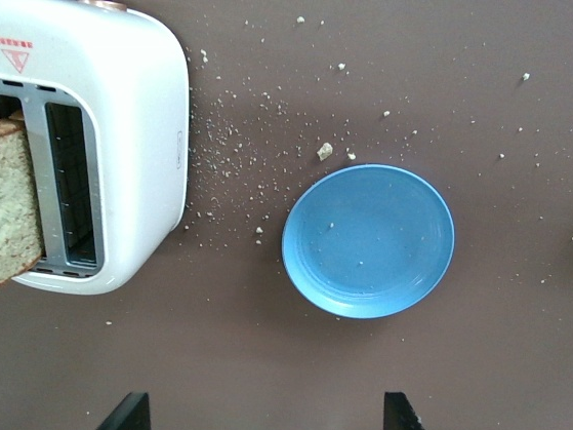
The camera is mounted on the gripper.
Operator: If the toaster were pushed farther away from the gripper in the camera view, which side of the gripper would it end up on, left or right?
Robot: left
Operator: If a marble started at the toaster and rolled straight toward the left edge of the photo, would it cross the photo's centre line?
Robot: no
